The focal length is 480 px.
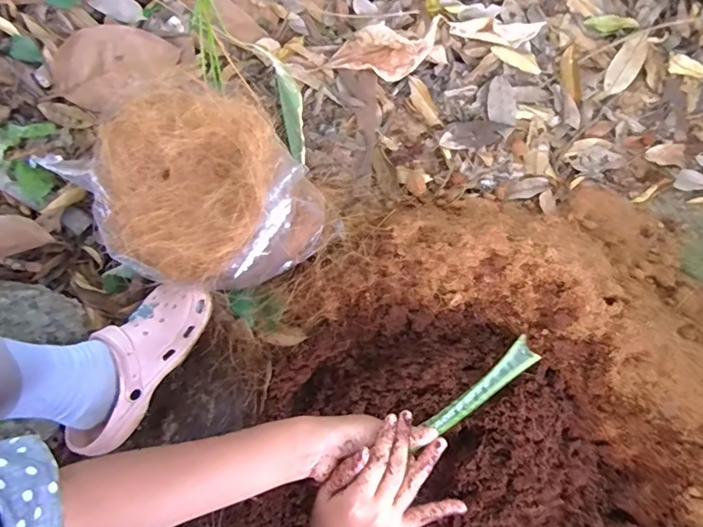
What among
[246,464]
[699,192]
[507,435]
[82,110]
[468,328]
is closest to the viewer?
[246,464]

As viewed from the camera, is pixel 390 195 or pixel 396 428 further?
pixel 390 195

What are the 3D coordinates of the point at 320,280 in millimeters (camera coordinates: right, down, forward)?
(-43, 24, 693)

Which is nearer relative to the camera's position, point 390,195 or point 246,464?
point 246,464

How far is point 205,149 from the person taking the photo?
56.5 centimetres

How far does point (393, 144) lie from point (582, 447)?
52.0 cm

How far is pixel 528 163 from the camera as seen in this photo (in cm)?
77.3

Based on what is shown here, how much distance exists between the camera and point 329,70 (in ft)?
2.728

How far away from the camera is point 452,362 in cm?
62.1

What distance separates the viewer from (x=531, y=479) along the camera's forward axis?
1.764 ft

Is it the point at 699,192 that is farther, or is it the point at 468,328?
the point at 699,192

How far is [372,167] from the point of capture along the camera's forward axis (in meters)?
0.777

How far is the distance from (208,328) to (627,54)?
2.654ft

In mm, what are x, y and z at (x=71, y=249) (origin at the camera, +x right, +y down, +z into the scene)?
(-429, -22, 762)

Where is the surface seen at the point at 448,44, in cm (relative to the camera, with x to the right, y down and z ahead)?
(16.6, -37.3, 81.8)

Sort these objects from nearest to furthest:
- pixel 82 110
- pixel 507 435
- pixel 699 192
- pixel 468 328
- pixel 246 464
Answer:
pixel 246 464 → pixel 507 435 → pixel 468 328 → pixel 699 192 → pixel 82 110

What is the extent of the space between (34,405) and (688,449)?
749 millimetres

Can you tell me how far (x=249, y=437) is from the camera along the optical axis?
1.436ft

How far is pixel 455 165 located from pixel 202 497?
58.3cm

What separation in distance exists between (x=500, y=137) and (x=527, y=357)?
366 mm

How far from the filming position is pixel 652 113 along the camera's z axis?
2.552ft

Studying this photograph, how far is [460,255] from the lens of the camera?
25.24 inches

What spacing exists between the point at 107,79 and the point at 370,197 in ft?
1.602
